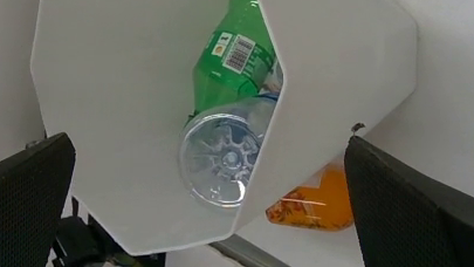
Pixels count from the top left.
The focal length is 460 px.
Prompt: Current distance from fingertips to the orange bottle located at column 316, row 205, in meters? Answer in JSON.
Response: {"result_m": 0.332}

Prompt: What's the left-right separation from the fingertips to the green bottle located at column 239, row 56, in meters? Answer in JSON. Positive means right.
Response: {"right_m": 0.015}

Prompt: depth of the green bottle located at column 239, row 56
(in meters) Answer in JSON.
Response: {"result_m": 0.380}

